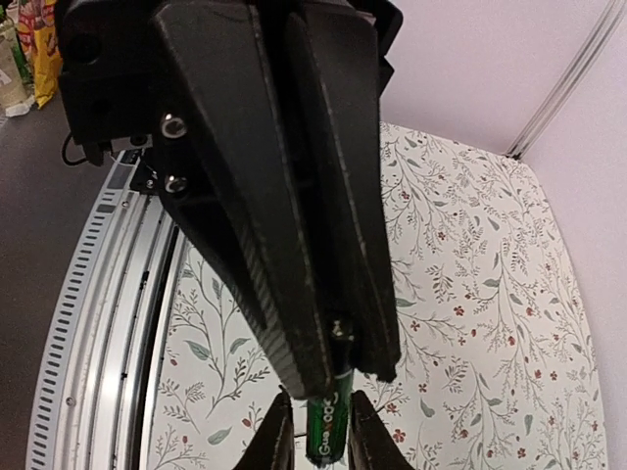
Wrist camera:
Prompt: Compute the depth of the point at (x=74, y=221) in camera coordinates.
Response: 39.1 cm from the camera.

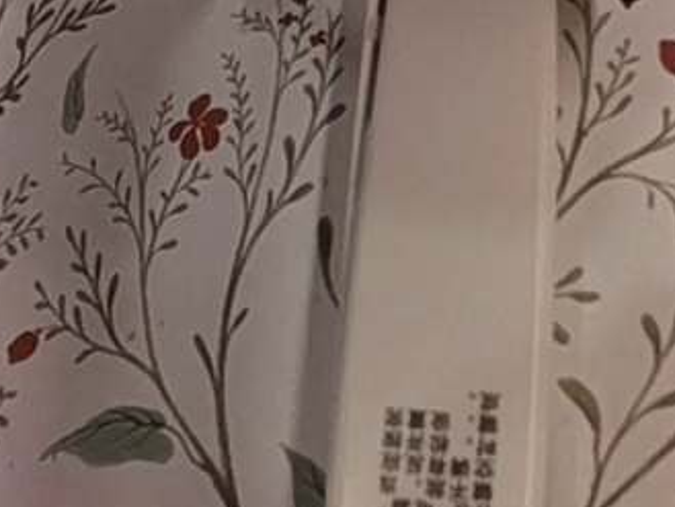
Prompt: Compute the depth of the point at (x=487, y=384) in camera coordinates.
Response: 8.9 cm from the camera.

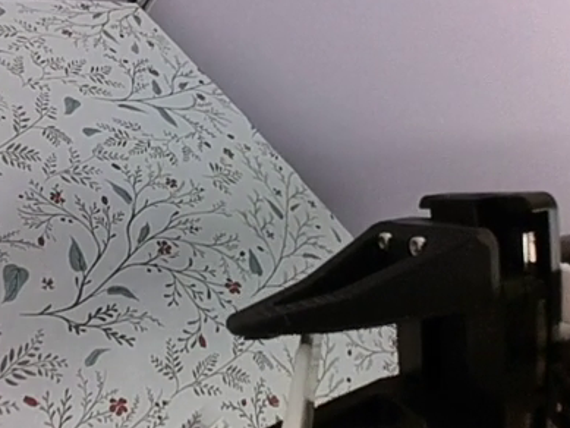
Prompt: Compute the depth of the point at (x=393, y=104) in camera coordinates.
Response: 67.7 cm from the camera.

